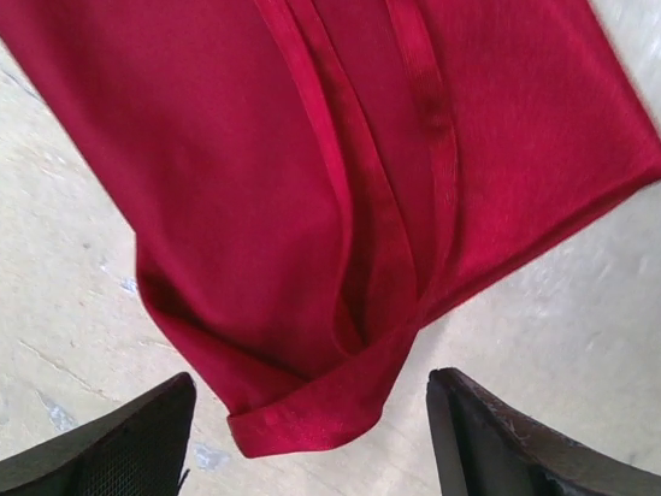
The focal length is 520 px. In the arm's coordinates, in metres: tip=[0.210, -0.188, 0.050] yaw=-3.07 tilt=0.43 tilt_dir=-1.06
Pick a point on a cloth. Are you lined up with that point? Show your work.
Cloth: pixel (347, 148)
Going straight down, the gripper lands at: (342, 323)
Gap right in the picture ≈ 0.001 m
Gap up in the picture ≈ 0.058 m
Picture right, in the arm's axes = (cos(yaw), sin(yaw)) = (cos(-3.07), sin(-3.07)) = (-0.997, -0.072)
Picture up, in the arm's axes = (-sin(yaw), cos(yaw)) = (0.072, -0.997)
Move = gap right × picture right + gap up × picture up = 0.001 × (-0.997, -0.072) + 0.058 × (0.072, -0.997) = (0.003, -0.058) m
Goal = tip + move = (0.210, -0.188) + (0.003, -0.058) = (0.213, -0.246) m
Length of the move = √(0.003² + (-0.058)²) = 0.058 m
Lined up (within 0.02 m)? 0.058 ≥ 0.02, so no
